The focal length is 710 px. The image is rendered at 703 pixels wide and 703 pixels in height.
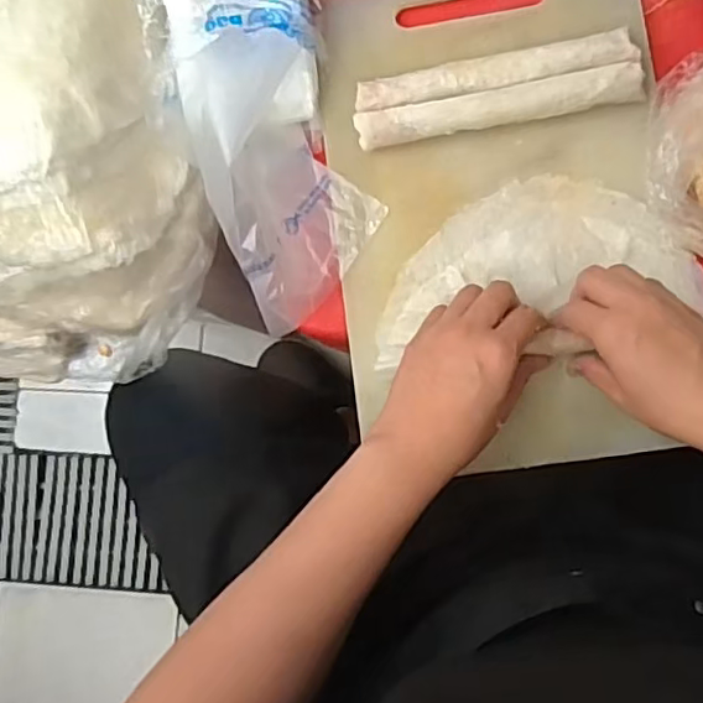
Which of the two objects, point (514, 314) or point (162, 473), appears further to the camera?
point (162, 473)

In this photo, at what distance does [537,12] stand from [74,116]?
36.2 cm

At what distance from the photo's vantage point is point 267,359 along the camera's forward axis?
1110 millimetres

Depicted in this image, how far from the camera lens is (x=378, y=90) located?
54.2 centimetres

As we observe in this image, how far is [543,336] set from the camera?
0.499 metres

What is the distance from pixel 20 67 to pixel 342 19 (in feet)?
0.777

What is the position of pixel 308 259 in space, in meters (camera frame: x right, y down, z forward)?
(-0.029, -0.072, 0.554)

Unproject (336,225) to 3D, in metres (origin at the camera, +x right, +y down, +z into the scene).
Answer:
(-0.008, -0.099, 0.557)

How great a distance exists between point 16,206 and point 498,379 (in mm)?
370

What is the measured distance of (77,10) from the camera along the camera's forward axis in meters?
0.531

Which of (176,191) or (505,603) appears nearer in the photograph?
(505,603)

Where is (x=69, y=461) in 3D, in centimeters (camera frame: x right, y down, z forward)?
(-45.9, 18.1, 125.6)

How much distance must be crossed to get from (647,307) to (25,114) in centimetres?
44.7

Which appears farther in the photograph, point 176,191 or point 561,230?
point 176,191

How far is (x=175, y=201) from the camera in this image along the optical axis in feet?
1.902

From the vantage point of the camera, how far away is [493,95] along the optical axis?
516mm

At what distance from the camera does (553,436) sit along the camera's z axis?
507 mm

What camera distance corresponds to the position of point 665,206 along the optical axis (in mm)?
453

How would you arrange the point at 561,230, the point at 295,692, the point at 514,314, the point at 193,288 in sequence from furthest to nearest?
the point at 193,288
the point at 561,230
the point at 514,314
the point at 295,692

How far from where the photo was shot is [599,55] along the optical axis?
0.508 m

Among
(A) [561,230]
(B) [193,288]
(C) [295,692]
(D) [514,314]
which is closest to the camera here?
(C) [295,692]

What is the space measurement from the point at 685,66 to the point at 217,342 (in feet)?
2.938

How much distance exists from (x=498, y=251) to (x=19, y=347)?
1.290ft
